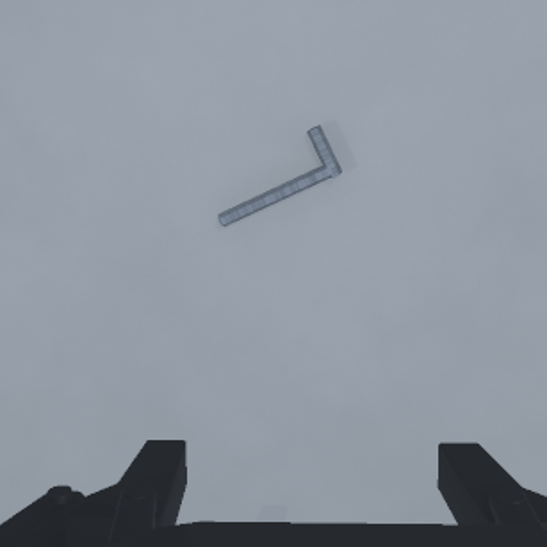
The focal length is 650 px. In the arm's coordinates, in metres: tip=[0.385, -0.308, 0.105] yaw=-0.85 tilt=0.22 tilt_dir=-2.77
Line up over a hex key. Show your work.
Hex key: pixel (291, 186)
Where the gripper would land: (317, 277)
Offset right in the image ≈ -0.012 m
Offset up in the image ≈ 0.041 m
Image right, in the arm's axes = (cos(yaw), sin(yaw)) = (cos(-0.85), sin(-0.85)) = (0.660, -0.751)
Image up, in the arm's axes = (-sin(yaw), cos(yaw)) = (0.751, 0.660)
Move = offset right × image right + offset up × image up = -0.012 × (0.660, -0.751) + 0.041 × (0.751, 0.660) = (0.023, 0.036) m
Goal = tip + move = (0.385, -0.308) + (0.023, 0.036) = (0.408, -0.272) m
Distance to move = √(0.023² + 0.036²) = 0.043 m
Already lined up (within 0.02 m)? 0.043 ≥ 0.02, so no
